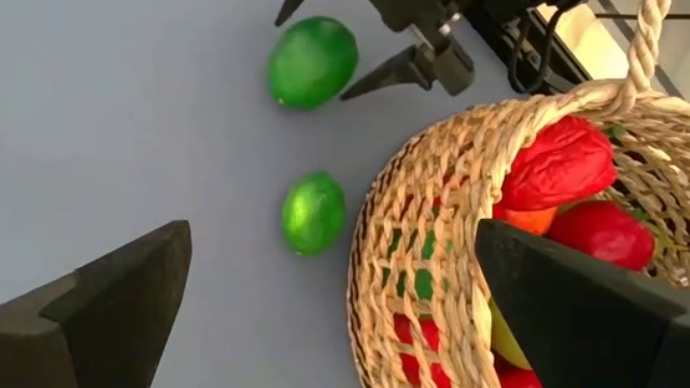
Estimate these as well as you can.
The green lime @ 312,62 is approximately 6.6 centimeters in width.
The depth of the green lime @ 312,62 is 32.1 centimeters.
